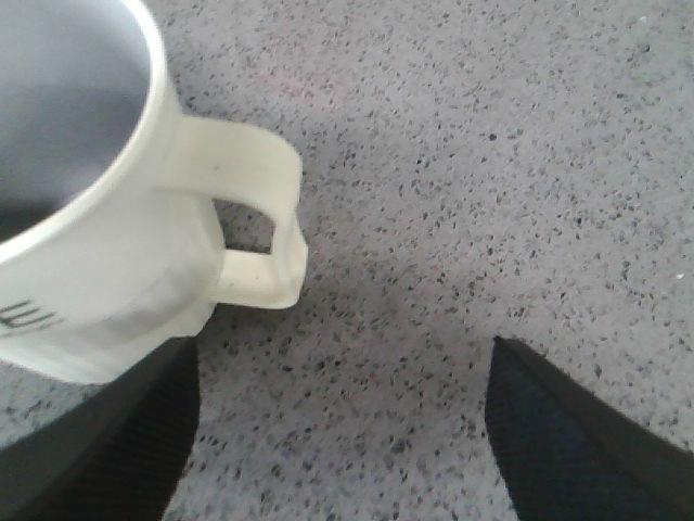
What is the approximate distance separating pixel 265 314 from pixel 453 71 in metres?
0.135

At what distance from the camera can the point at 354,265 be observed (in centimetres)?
19.6

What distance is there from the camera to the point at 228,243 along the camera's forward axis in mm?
199

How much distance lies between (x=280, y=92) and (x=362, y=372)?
12.3 cm

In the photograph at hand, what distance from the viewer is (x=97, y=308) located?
0.119m

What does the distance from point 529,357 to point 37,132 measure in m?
0.158

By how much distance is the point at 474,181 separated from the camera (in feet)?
0.698

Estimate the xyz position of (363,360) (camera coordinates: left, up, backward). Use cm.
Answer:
(-0.7, -3.8, -18.2)

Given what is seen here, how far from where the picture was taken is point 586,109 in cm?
22.9

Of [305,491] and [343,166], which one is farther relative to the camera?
[343,166]

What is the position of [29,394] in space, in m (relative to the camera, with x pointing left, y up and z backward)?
(0.102, -0.048, -0.175)

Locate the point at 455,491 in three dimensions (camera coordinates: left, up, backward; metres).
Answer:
(-0.035, -0.075, -0.166)

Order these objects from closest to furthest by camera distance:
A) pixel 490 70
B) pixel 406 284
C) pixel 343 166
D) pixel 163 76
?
pixel 163 76 < pixel 406 284 < pixel 343 166 < pixel 490 70

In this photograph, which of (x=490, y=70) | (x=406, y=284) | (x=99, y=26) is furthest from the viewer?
(x=490, y=70)

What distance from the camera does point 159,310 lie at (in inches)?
5.60

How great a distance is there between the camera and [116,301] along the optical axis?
12.1cm

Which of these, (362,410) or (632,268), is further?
(632,268)

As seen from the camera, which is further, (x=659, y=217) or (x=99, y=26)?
(x=659, y=217)

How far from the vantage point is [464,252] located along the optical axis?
20.0cm

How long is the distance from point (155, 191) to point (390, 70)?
15.5cm

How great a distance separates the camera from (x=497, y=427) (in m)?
0.112

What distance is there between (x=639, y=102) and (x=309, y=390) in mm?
184

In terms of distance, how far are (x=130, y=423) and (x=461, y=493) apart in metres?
0.119
